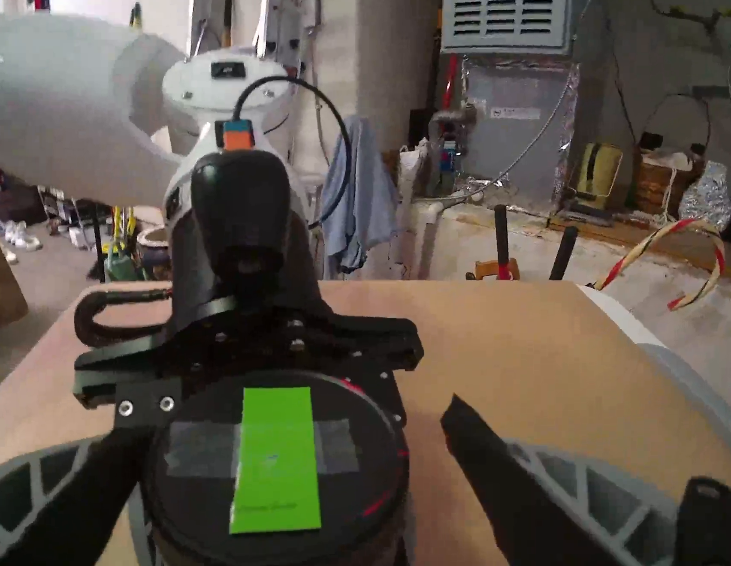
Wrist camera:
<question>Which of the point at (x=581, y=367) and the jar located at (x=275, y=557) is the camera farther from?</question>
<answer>point at (x=581, y=367)</answer>
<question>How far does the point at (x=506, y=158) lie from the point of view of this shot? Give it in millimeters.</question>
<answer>1369</answer>
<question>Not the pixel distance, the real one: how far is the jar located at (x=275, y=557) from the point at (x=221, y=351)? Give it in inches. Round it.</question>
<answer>4</answer>
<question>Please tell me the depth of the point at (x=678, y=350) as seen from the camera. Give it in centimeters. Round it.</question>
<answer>104</answer>
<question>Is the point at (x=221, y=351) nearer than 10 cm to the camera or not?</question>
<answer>nope</answer>
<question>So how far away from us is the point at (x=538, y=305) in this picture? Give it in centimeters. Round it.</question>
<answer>37</answer>
